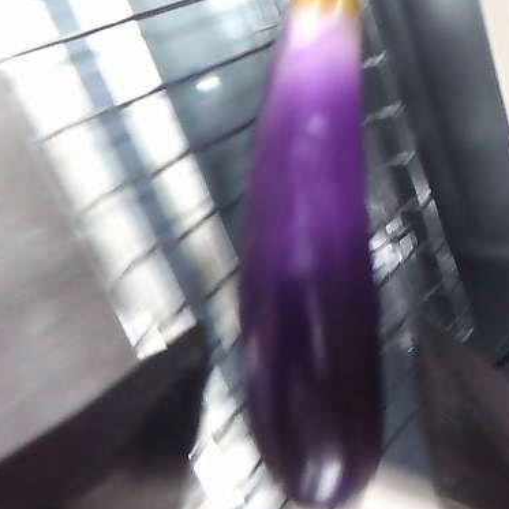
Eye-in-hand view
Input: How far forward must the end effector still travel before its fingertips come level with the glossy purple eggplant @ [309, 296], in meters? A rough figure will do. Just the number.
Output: 0.06
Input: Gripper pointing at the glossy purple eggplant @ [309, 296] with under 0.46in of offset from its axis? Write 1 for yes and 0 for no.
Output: 0
